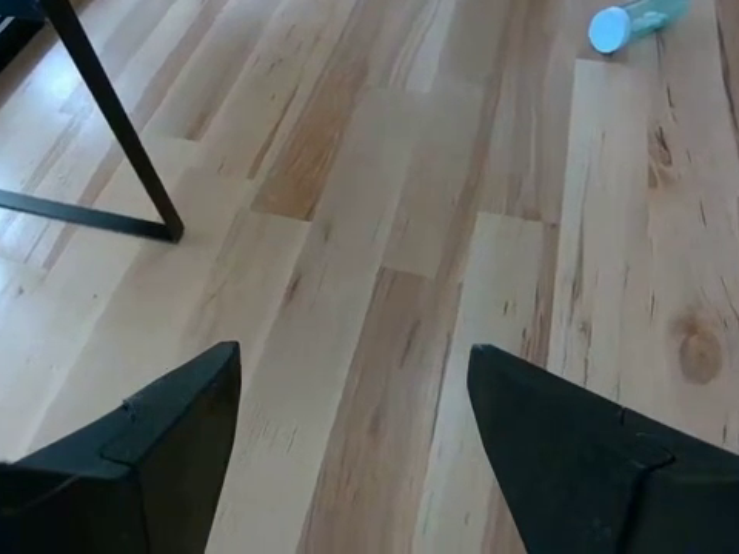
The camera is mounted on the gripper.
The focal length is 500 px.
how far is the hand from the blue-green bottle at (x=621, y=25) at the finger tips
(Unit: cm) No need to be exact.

The gap is 33 cm.

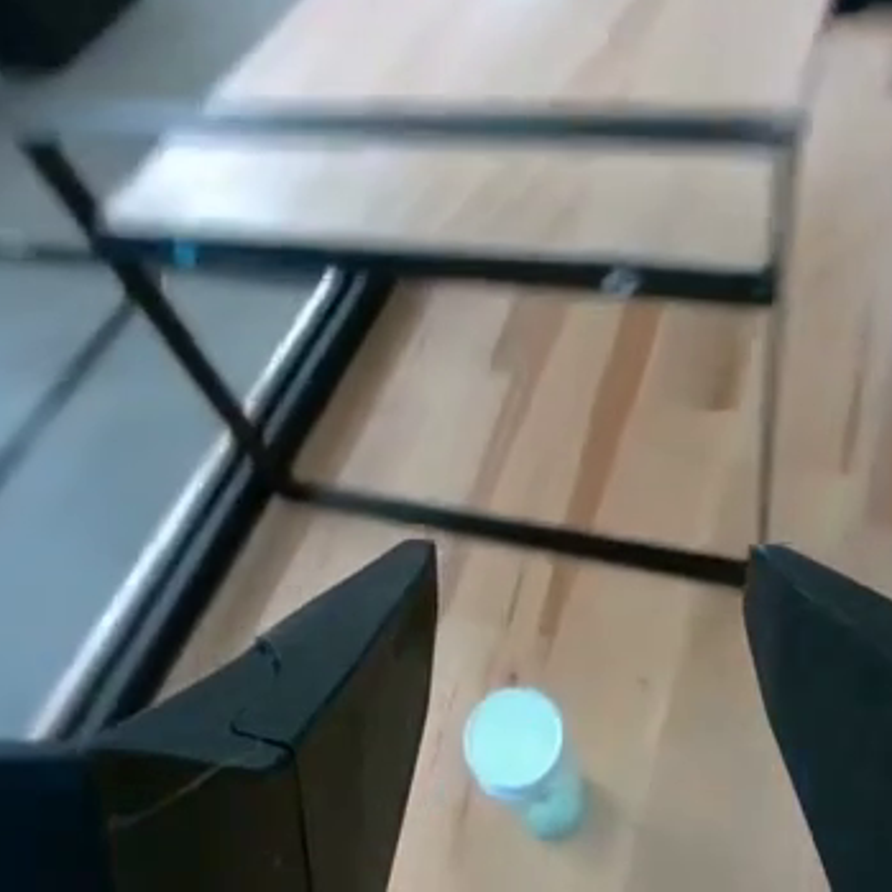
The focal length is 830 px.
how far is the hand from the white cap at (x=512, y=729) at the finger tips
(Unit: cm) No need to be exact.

The gap is 12 cm.

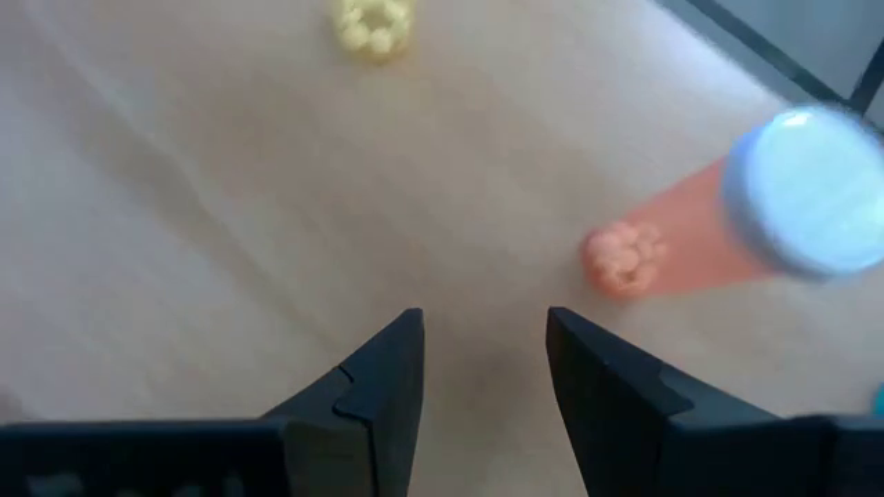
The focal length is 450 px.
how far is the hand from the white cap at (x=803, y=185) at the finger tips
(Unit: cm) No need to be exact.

The gap is 7 cm.

